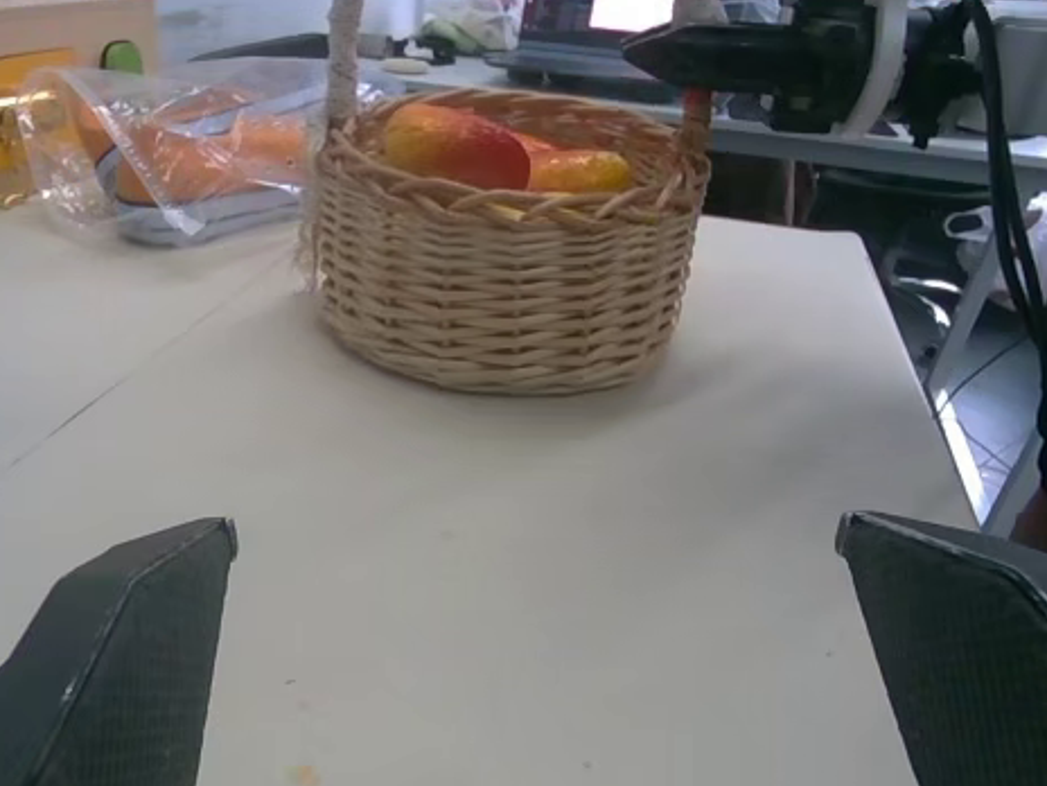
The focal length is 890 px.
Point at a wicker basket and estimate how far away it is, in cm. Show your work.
Position in the image: (461, 285)
Edge pixels: (325, 143), (696, 221)
Span in the image = √((696 - 325)² + (221 - 143)²) = 379 px
Real span ≈ 18.2 cm
Depth = focal length · real span / span in the image = 890 · 18.2 / 379 = 42.7 cm
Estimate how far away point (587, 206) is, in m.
0.387
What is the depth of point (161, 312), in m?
0.516
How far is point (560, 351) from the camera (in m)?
0.421
